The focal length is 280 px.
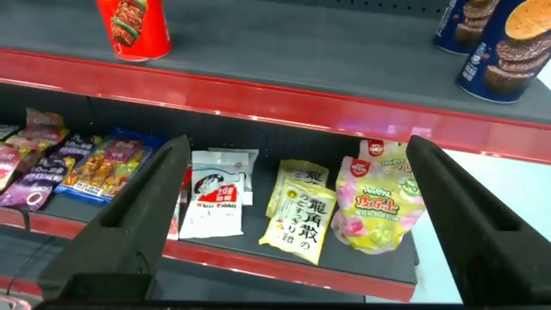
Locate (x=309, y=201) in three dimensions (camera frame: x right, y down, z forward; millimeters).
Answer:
(84, 112, 689)

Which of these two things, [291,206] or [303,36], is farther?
[291,206]

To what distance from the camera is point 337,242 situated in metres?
0.643

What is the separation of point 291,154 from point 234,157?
16.9 centimetres

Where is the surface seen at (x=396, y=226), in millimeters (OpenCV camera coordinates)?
(244, 144, 573)

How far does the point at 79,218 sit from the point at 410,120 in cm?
71.6

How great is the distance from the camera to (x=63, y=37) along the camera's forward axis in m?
0.374

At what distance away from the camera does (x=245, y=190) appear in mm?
705

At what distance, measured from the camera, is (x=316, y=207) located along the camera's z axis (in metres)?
0.683

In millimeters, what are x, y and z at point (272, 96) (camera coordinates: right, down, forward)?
(-3, -63, 307)

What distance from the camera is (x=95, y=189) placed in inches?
26.64

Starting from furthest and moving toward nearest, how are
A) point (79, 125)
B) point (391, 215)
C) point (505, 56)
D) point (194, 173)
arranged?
1. point (79, 125)
2. point (194, 173)
3. point (391, 215)
4. point (505, 56)

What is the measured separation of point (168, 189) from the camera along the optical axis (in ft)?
0.337

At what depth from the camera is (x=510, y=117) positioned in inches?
11.47

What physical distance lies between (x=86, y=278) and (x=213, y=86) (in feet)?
0.888

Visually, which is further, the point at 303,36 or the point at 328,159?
the point at 328,159

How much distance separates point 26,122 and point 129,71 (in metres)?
0.847

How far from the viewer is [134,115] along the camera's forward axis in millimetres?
803

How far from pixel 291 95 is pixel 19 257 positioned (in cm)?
123.9

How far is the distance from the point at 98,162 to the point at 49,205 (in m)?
0.142

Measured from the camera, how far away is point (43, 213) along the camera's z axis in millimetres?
663

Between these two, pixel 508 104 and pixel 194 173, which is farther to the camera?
pixel 194 173

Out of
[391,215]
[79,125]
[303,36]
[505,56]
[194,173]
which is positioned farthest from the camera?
[79,125]
